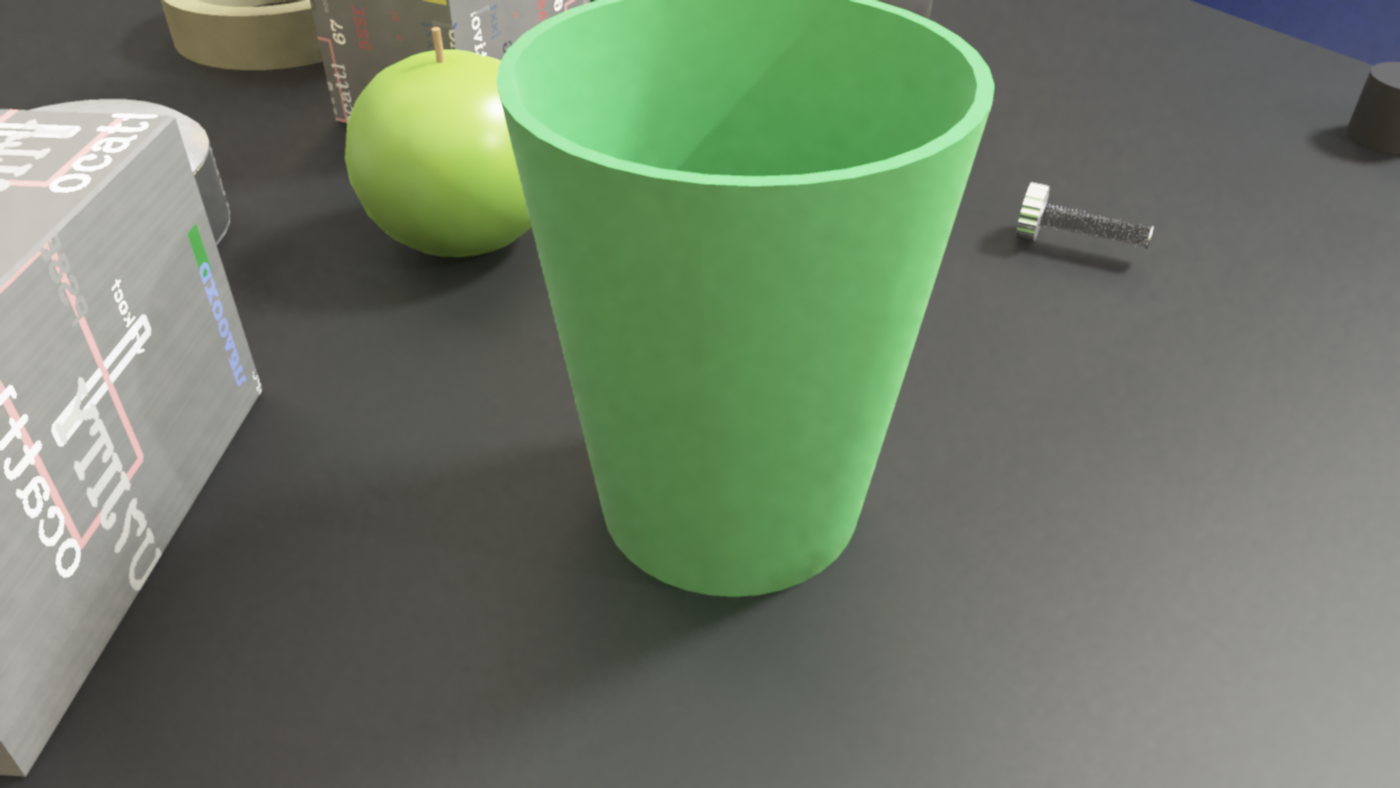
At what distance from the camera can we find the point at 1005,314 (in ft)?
1.114

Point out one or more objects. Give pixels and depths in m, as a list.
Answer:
- cup (739, 281): 0.183 m

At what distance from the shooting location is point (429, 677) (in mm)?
234

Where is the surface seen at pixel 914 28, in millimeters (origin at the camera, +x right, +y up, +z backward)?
(44, 75, -224)

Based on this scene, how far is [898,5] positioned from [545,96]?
27.6 centimetres

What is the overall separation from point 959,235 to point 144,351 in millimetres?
255

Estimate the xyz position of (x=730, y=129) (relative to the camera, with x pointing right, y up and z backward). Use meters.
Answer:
(0.007, 0.062, -0.255)

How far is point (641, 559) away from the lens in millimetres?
254

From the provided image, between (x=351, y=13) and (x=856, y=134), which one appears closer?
(x=856, y=134)

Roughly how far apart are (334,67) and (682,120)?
23.1 centimetres

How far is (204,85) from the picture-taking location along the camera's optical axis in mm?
469

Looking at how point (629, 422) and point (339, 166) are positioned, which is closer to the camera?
point (629, 422)

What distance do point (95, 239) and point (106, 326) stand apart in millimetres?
19

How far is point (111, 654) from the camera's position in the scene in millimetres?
238

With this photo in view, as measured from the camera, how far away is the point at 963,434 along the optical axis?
0.970 ft

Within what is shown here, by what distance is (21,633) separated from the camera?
0.211 m

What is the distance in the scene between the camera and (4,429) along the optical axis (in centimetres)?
20.3
